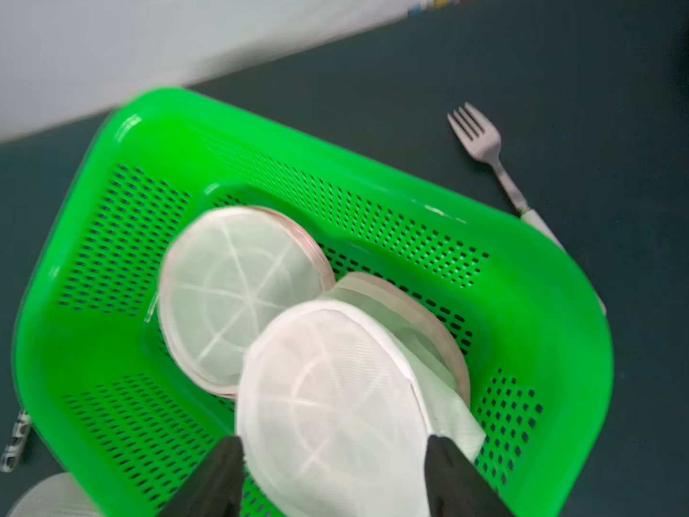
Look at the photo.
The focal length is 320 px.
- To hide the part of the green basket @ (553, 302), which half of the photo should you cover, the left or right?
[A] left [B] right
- B
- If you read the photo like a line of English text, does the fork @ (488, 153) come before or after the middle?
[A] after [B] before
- A
